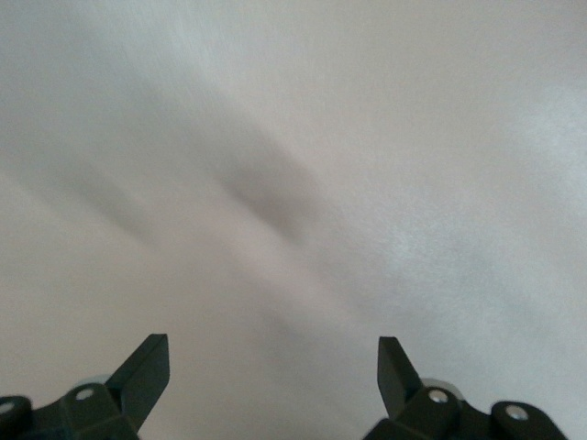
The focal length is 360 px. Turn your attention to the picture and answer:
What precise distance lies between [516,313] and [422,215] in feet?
0.318

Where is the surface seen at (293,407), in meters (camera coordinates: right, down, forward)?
(-0.002, 0.133, 0.256)

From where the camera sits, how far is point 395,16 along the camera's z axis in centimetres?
19.3

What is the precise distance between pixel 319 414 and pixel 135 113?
23.7 cm

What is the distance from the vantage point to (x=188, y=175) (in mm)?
215

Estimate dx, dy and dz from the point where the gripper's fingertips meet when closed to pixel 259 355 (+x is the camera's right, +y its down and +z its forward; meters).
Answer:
(-0.015, 0.029, 0.081)

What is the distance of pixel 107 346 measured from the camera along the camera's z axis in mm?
244

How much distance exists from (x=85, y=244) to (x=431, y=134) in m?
0.225

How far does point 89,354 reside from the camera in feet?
0.805

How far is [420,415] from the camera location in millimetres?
95

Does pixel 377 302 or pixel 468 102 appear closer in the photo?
pixel 468 102

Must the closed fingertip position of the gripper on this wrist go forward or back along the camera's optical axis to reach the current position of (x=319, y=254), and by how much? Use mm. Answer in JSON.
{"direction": "forward", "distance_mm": 63}

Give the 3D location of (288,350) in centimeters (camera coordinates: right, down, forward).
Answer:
(-0.5, 8.7, 24.4)

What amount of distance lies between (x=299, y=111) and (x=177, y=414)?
0.229 m

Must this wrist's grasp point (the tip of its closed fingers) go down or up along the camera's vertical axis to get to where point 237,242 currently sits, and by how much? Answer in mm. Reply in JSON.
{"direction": "up", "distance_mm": 51}

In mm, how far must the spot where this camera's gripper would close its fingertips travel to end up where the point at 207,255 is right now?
89

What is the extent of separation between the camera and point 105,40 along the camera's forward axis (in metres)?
0.196

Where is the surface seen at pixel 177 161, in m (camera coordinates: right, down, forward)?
(-0.071, -0.037, 0.213)

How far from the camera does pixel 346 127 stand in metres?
0.208

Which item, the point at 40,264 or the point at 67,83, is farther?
the point at 40,264

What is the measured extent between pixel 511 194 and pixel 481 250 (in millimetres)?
39

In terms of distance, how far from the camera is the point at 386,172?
215 mm

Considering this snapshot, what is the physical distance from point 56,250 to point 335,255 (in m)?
0.179

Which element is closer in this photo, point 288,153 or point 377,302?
point 288,153

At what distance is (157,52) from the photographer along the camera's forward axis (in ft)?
0.647
